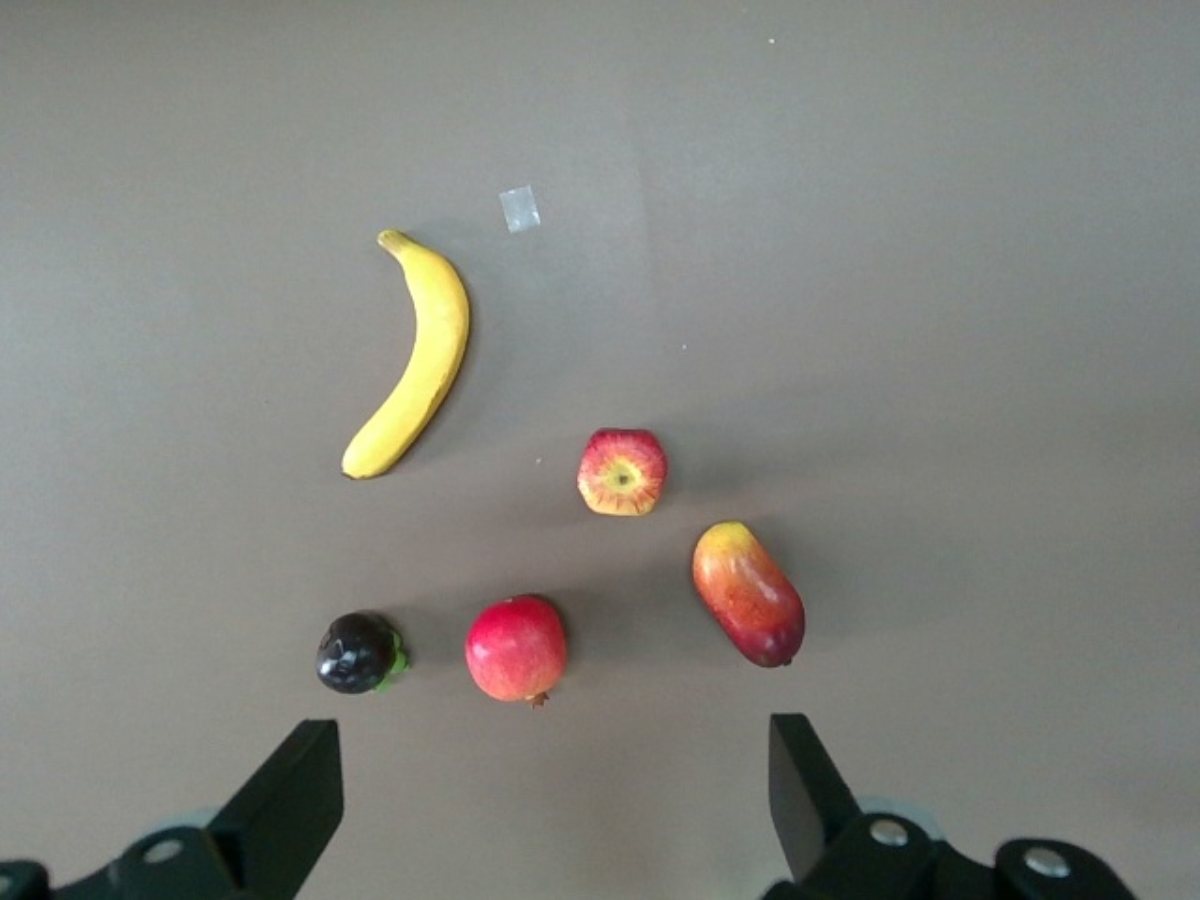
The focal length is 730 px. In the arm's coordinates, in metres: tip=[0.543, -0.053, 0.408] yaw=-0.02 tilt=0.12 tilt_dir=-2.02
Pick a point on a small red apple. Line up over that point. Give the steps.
Small red apple: at (621, 471)
Spot straight below the gripper: (616, 446)
Offset right in the picture ≈ 0.004 m
Offset up in the picture ≈ -0.018 m
Picture right, in the arm's axes = (cos(yaw), sin(yaw)) = (cos(-0.02), sin(-0.02)) = (1.000, -0.020)
Picture up, in the arm's axes = (-sin(yaw), cos(yaw)) = (0.020, 1.000)
Move = offset right * picture right + offset up * picture up = 0.004 * (1.000, -0.020) + (-0.018) * (0.020, 1.000) = (0.004, -0.018) m
Target = tip + move = (0.543, -0.053) + (0.004, -0.018) = (0.547, -0.071) m
Length of the move = sqrt(0.004^2 + (-0.018)^2) = 0.018 m
Lined up before moving (within 0.02 m)? 0.018 < 0.02, so yes
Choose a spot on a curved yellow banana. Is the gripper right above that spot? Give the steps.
Curved yellow banana: at (417, 359)
Spot straight below the gripper: (616, 446)
Offset right in the picture ≈ -0.145 m
Offset up in the picture ≈ 0.063 m
Picture right, in the arm's axes = (cos(yaw), sin(yaw)) = (cos(-0.02), sin(-0.02)) = (1.000, -0.020)
Picture up, in the arm's axes = (-sin(yaw), cos(yaw)) = (0.020, 1.000)
Move = offset right * picture right + offset up * picture up = -0.145 * (1.000, -0.020) + 0.063 * (0.020, 1.000) = (-0.144, 0.066) m
Target = tip + move = (0.543, -0.053) + (-0.144, 0.066) = (0.399, 0.013) m
Length of the move = sqrt((-0.144)^2 + 0.066^2) = 0.158 m
Lined up (within 0.02 m)? 0.158 >= 0.02, so no
